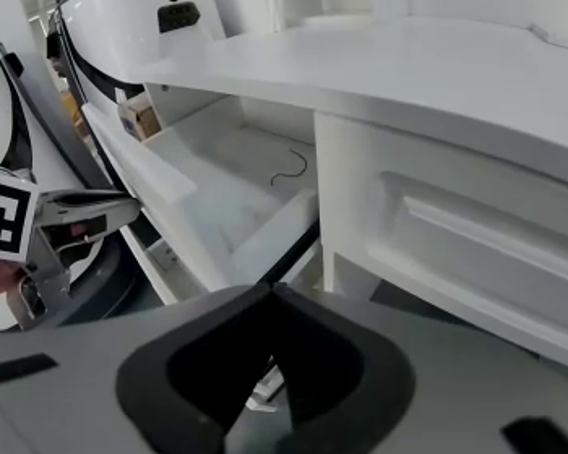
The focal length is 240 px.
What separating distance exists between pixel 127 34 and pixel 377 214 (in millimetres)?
805

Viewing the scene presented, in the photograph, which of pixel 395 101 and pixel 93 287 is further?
pixel 93 287

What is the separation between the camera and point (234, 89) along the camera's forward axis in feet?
0.573

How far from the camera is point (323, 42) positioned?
0.229 meters

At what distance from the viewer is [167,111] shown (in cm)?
41.2

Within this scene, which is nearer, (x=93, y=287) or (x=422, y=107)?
(x=422, y=107)

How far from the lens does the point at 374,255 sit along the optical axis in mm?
204

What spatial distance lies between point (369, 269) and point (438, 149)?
137 mm

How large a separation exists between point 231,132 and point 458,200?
49.9cm

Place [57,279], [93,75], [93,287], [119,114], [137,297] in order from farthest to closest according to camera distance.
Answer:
[137,297] → [93,287] → [93,75] → [119,114] → [57,279]

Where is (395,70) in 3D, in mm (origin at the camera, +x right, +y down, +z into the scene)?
(76, -100, 133)

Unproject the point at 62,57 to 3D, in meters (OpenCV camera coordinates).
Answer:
(-0.862, -0.596, 0.584)

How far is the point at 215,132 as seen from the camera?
0.492m

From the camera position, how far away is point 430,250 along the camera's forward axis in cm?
16.0

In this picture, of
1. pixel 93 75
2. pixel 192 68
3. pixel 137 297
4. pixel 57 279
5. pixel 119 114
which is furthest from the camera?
pixel 137 297

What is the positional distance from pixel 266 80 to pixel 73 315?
3.154 feet

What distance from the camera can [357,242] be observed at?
208mm

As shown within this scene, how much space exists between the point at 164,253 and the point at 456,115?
1.930 ft

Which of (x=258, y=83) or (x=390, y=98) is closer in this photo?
(x=390, y=98)

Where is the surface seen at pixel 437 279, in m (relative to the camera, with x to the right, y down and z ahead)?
(0.114, 0.044, 0.174)

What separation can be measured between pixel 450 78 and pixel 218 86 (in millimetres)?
181

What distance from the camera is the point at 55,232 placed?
0.180 m

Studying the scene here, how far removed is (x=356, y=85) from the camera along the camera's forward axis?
121 mm
